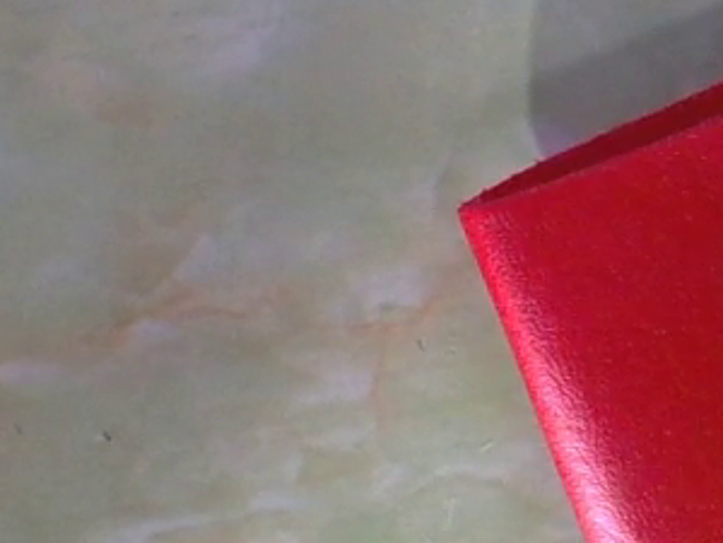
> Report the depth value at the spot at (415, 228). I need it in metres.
The depth is 0.10m.
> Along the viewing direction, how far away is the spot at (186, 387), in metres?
I'd estimate 0.11m.
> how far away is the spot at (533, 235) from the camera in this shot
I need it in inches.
Depth: 4in.
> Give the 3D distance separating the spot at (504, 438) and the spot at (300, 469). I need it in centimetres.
About 2cm, straight-line.
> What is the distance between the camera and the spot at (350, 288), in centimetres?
Its depth is about 10cm.
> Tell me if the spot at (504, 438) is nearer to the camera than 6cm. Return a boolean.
False
